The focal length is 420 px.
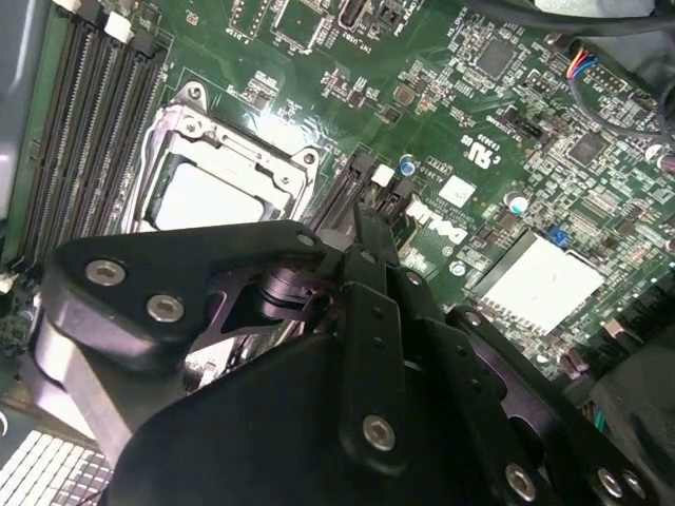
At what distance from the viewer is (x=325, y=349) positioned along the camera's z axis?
87mm

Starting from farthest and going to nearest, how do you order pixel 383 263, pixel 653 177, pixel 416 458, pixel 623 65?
pixel 653 177 → pixel 623 65 → pixel 383 263 → pixel 416 458

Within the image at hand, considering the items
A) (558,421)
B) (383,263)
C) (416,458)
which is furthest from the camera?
(383,263)

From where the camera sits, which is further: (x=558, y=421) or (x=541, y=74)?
(x=541, y=74)

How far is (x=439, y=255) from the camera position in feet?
0.693

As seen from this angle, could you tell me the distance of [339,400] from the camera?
7.0 centimetres

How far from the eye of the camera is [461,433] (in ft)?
0.245

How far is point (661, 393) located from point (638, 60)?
14.4cm

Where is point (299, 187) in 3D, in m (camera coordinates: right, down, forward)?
(-0.017, -0.029, 0.193)

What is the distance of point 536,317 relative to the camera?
0.706ft

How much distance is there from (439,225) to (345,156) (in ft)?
0.186

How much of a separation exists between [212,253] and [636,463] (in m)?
0.206

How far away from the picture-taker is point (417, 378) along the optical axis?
0.093 m

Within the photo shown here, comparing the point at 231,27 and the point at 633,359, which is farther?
the point at 633,359

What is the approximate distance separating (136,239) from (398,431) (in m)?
0.062

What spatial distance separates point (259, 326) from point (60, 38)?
15.1cm

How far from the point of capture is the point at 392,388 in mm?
75

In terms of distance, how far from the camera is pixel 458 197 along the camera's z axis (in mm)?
196

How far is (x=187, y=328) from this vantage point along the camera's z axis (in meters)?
0.071

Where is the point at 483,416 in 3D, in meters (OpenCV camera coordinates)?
(0.028, 0.031, 0.078)

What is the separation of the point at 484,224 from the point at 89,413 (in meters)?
0.179

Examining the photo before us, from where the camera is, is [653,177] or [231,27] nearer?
[231,27]

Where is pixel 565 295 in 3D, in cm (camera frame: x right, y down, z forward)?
(11.5, 2.3, 20.7)
